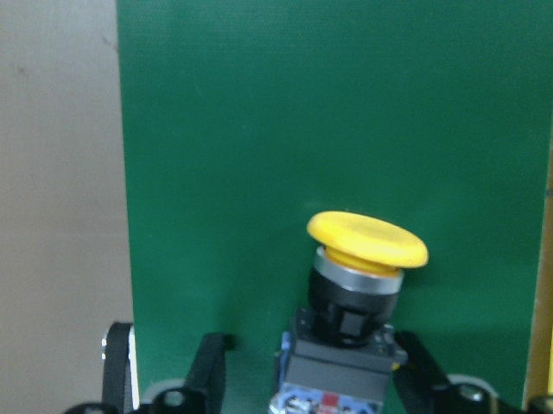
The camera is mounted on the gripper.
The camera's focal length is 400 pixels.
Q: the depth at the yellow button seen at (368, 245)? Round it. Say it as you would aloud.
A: twelve centimetres
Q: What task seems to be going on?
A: gripping a push-button switch
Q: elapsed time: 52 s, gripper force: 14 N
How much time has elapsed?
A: 52 s
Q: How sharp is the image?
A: slightly blurry
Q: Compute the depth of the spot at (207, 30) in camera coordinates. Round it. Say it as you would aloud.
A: thirteen centimetres
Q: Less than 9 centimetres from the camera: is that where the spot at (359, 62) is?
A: no
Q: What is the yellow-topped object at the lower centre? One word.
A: button
